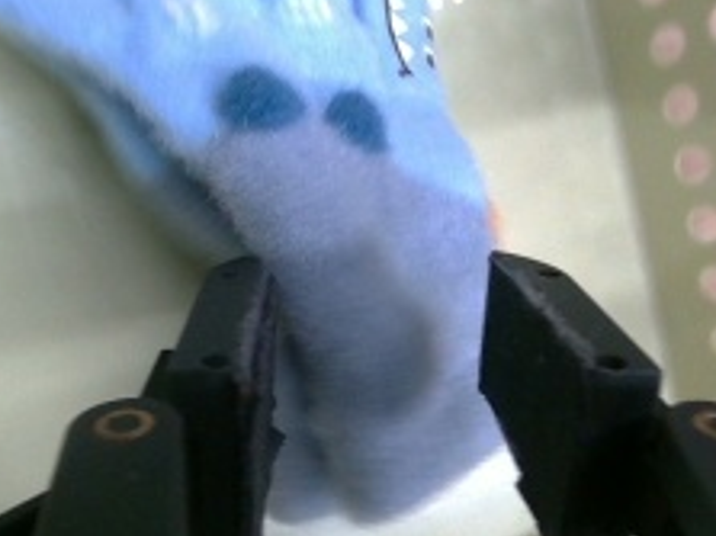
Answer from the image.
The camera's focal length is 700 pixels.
Give me the depth of the blue glove @ (316, 171). Answer in centimeters.
10.9
quick q: the surface at (409, 447) under 20 cm from the cam? Answer yes or no.
yes
Based on this photo, what's the distance between the surface at (483, 409) and the blue glove @ (316, 171)? Answer in centimeters.
4.9
Work out how far the surface at (444, 197) is from the camera's viewpoint. Answer in centimeters.
11.4
Of the two, the surface at (113, 40) and the surface at (553, 1), which one is farther back?
surface at (553, 1)
Which one is closer to the lens, the surface at (483, 409) or the surface at (557, 309), in this image?
surface at (557, 309)
30 cm: is the surface at (316, 524) farther than that from the camera? Answer yes or no.
no
